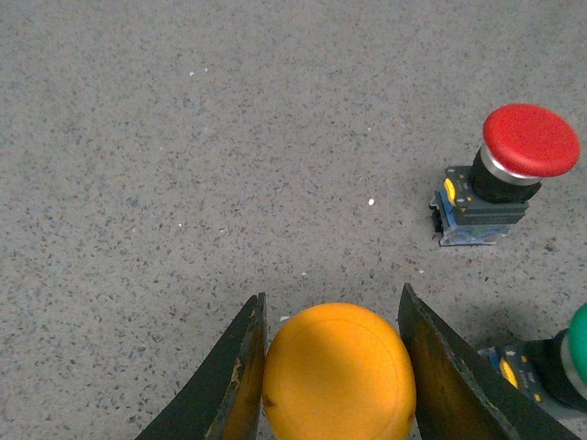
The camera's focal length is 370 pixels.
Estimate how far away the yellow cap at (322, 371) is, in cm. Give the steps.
True size: about 3.4 cm
Edge pixels: (264, 371), (412, 371)
Size in pixels = 412 - 264 = 148 px
Depth = focal length * true size / size in pixels = 370 * 3.4 / 148 = 8.5 cm
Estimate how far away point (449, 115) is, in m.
0.26
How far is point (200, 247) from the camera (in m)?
0.21
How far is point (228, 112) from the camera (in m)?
0.26
